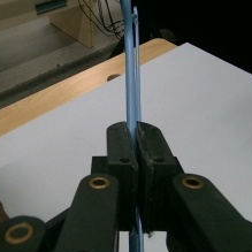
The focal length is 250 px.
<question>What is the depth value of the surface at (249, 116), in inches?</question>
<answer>20.7 inches</answer>
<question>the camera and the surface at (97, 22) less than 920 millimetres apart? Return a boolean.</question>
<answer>False</answer>
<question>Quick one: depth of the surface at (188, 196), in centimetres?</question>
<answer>6.8 centimetres</answer>
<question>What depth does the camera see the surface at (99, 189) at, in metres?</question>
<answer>0.070 metres</answer>
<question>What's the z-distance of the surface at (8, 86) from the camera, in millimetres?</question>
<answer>1459 millimetres</answer>
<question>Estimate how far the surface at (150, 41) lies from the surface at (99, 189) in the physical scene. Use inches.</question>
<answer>29.1 inches</answer>
